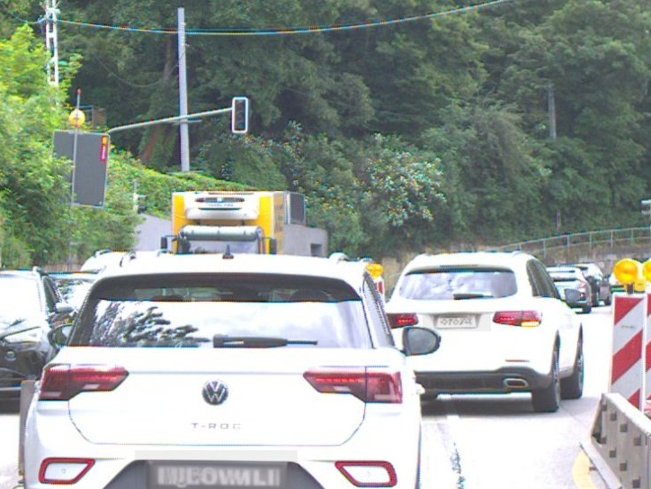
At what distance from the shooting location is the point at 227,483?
42.1 feet

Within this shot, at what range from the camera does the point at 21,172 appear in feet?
186

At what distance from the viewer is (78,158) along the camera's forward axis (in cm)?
6678

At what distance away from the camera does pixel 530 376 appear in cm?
3028

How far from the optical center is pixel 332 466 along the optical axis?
41.7 feet

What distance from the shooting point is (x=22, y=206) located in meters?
55.6
